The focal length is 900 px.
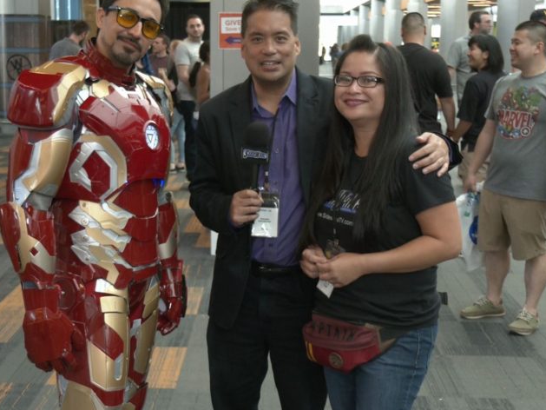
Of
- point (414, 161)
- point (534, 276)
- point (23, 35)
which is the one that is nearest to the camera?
point (414, 161)

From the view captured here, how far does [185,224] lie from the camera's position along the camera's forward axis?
313 inches

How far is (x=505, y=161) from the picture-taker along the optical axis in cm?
484

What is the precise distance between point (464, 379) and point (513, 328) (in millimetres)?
807

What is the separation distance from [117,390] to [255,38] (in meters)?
1.05

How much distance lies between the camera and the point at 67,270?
7.94 feet

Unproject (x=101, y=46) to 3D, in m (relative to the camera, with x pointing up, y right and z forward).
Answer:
(0.43, -0.47, 2.44)

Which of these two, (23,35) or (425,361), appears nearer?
(425,361)

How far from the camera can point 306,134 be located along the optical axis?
8.35ft

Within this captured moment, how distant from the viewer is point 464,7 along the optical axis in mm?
31931

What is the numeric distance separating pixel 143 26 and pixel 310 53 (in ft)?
13.9

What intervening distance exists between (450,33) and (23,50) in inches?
774

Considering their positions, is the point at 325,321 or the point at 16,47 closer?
the point at 325,321

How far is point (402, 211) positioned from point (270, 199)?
34 centimetres

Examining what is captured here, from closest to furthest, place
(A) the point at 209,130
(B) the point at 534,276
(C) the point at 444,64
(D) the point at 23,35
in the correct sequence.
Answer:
(A) the point at 209,130 < (B) the point at 534,276 < (C) the point at 444,64 < (D) the point at 23,35

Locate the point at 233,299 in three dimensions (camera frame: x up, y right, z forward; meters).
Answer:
(-0.27, -0.12, 2.60)

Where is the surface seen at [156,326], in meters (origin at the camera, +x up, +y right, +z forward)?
(-0.36, -0.35, 2.69)

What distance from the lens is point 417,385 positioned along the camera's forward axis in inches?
92.1

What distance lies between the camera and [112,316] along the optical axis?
240 centimetres

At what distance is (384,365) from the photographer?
7.50 ft

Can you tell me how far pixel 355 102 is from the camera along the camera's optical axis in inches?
89.6

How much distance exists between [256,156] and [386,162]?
334 mm

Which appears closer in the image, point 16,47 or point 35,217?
point 35,217
